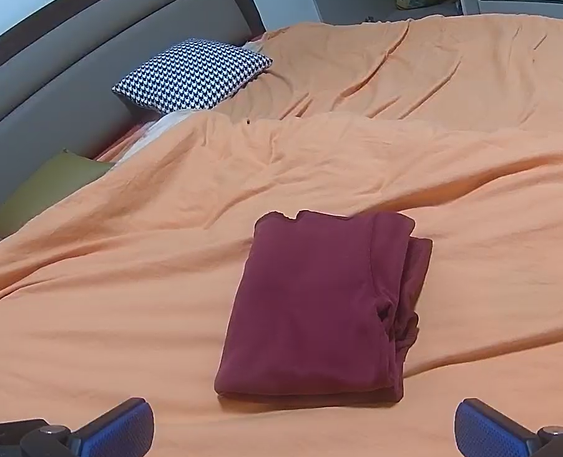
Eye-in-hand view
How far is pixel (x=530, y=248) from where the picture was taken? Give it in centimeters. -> Approx. 50.4 centimeters.
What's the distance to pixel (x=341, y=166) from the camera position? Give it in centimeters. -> Approx. 76.8 centimeters.
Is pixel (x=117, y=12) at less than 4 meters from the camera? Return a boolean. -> True
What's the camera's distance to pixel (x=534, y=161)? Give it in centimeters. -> Approx. 60.7 centimeters.
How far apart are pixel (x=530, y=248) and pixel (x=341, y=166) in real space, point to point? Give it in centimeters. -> Approx. 35.1 centimeters.
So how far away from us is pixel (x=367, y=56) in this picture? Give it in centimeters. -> Approx. 144.9 centimeters.
